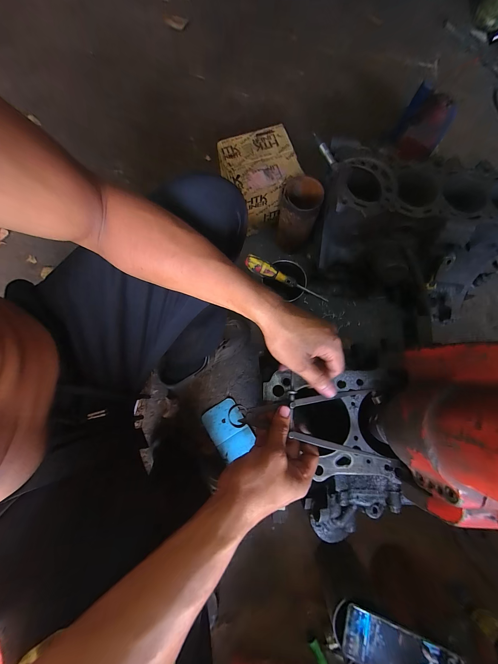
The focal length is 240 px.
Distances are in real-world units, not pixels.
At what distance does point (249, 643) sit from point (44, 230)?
84.7cm

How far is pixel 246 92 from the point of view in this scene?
0.909 meters

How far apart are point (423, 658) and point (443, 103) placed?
1.089 meters

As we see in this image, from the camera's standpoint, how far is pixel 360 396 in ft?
1.162

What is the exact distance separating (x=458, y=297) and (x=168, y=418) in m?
0.831

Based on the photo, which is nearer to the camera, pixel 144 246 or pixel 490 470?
pixel 490 470

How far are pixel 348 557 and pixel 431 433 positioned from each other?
1.840 feet

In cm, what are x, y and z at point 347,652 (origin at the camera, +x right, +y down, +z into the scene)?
(16.2, 52.6, 40.0)

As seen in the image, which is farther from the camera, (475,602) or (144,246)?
(475,602)

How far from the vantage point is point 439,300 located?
65.9 cm

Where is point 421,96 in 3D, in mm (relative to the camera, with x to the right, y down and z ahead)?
(442, -605, 626)

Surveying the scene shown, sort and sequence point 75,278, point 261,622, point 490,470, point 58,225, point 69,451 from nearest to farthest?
point 490,470 → point 58,225 → point 69,451 → point 75,278 → point 261,622

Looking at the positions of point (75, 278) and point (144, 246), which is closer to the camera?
point (144, 246)

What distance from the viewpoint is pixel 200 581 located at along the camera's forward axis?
21.2 cm

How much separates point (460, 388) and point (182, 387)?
0.590 m

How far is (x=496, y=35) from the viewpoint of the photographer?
35.29 inches

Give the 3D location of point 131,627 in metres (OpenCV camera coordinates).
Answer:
(-0.093, 0.235, 0.194)

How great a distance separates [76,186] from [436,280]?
0.741 meters

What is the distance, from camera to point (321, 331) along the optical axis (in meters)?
0.277

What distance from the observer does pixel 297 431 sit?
0.311 m

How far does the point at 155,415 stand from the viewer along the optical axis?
0.655 m

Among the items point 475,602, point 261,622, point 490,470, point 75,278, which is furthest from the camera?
point 261,622

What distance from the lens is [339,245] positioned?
1.902ft
